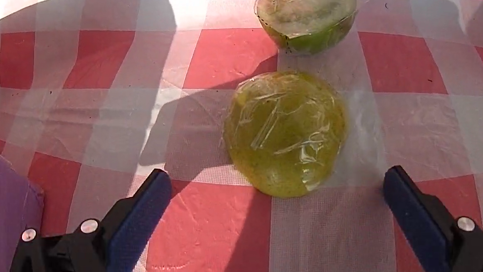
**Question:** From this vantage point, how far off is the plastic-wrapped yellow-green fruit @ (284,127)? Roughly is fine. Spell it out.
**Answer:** Four inches

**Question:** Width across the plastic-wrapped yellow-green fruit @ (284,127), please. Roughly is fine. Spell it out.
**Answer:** Two inches

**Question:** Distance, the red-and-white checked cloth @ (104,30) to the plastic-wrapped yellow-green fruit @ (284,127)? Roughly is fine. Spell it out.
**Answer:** Seven inches

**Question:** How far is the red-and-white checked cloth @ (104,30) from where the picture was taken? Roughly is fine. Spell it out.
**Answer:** Seven inches

